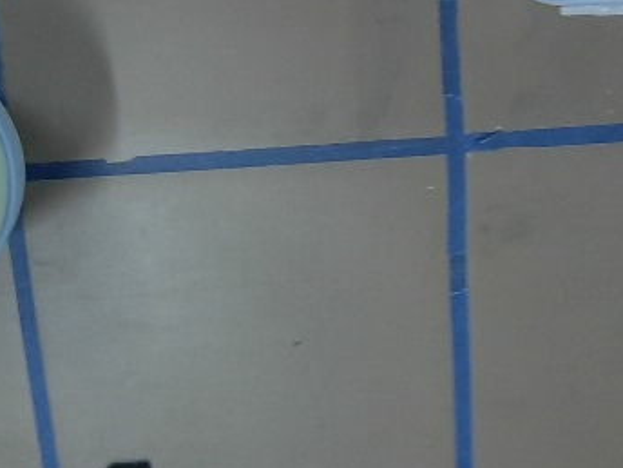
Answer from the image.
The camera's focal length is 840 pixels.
Question: Find the depth of the surface at (x=308, y=370). Answer in a sentence.
Answer: The surface at (x=308, y=370) is at a depth of 492 millimeters.

Question: how far the surface at (x=115, y=9) from the surface at (x=214, y=410)
Answer in a sentence.
Answer: The actual distance between the surface at (x=115, y=9) and the surface at (x=214, y=410) is close to 234 millimeters.

Question: From where this photo was taken, how far away is the surface at (x=439, y=102)? Answer in a sentence.
Answer: The camera sees the surface at (x=439, y=102) at a depth of 443 millimeters.

Question: Find the distance between the surface at (x=115, y=9) and the camera. Answer in a sentence.
Answer: Seen from the camera, the surface at (x=115, y=9) lies at a depth of 442 millimeters.

